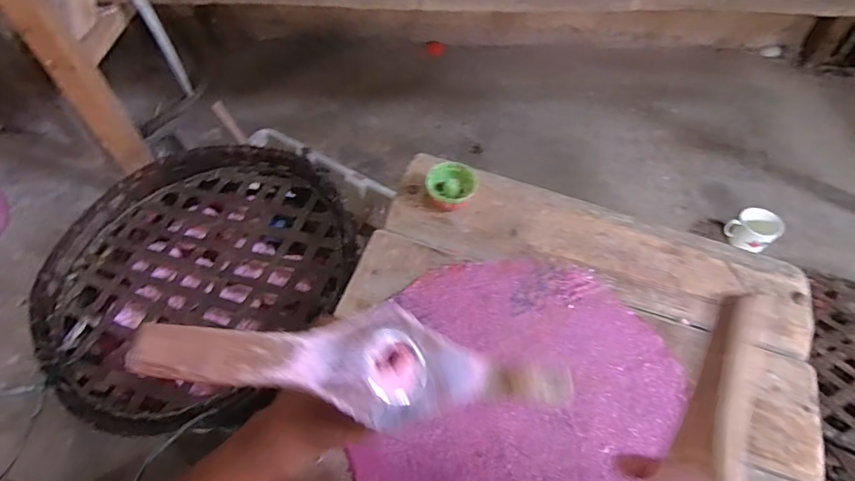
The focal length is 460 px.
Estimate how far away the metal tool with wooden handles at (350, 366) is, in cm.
28.1
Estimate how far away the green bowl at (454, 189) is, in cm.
58.9
